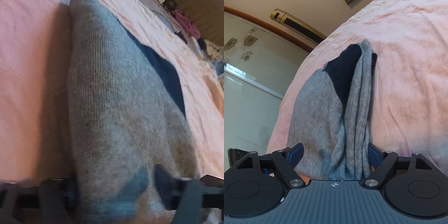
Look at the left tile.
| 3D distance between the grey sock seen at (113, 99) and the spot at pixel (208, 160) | 11.6 inches |
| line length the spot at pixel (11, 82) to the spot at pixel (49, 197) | 3.8 inches |
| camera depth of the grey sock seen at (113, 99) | 5.5 inches |
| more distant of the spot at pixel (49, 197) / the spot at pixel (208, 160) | the spot at pixel (208, 160) |
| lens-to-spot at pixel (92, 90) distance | 5.4 inches |
